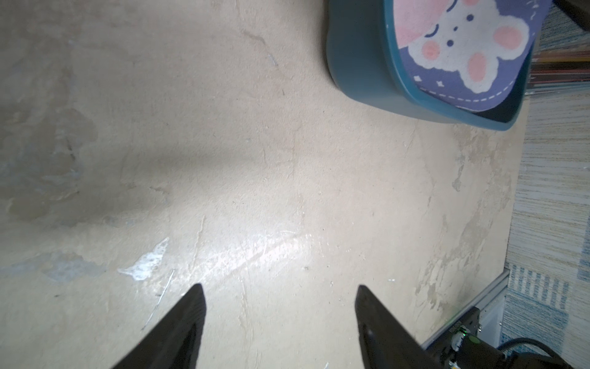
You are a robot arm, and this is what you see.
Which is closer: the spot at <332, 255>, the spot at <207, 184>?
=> the spot at <207, 184>
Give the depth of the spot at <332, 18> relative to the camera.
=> 0.152 m
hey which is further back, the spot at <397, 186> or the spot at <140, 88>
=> the spot at <397, 186>
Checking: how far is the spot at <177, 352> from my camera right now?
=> 0.062 m
